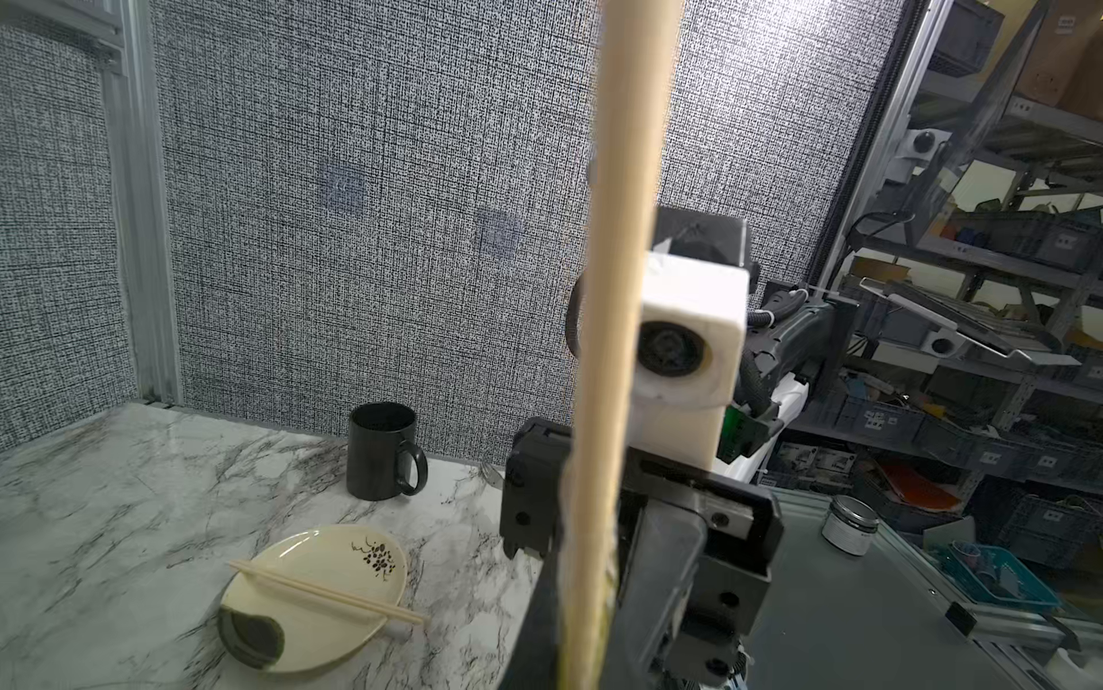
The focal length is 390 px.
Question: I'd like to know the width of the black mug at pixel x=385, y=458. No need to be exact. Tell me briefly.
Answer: Close to 90 mm.

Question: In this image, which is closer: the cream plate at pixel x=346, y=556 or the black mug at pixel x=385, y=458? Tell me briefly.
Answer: The cream plate, I think.

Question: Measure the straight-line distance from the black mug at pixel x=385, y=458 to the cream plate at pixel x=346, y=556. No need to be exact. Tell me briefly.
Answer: Roughly 109 mm in a straight line.

